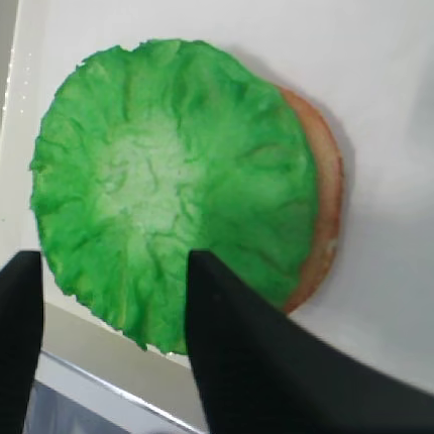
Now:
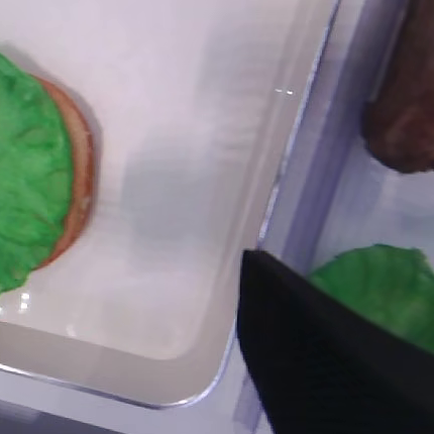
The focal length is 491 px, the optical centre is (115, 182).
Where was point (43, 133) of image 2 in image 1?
[279, 152]
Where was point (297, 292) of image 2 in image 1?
on the gripper
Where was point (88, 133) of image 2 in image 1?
[337, 155]
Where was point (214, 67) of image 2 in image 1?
out of view
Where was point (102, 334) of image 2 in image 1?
hidden
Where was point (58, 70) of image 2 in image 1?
[300, 73]
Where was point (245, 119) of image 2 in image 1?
out of view
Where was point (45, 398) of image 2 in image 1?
out of view
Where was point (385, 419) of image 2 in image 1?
on the gripper
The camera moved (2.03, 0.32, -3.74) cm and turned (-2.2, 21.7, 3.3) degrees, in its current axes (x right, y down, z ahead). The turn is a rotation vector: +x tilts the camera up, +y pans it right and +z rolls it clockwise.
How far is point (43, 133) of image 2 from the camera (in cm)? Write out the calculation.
Match in image 1: (279, 152)
Lens distortion: small
Corrected for the turn = (279, 152) rotated by (2.2, -21.7, -3.3) degrees = (85, 131)
Parallax in x = 85 - 43 = 42 px
Pixels from centre = 85 - 115 = -30 px
Depth = (focal length * move right - pixels from centre * move ahead) / parallax = (491 * 2.03 - (-30) * (-3.74)) / 42 = (996.73 - 112.2) / 42 = 884.53 / 42 = 21.1 cm
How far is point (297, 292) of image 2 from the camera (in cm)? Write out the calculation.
Match in image 1: it moves with the camera, so can't triangulate
Depth by eye: about 9.5 cm
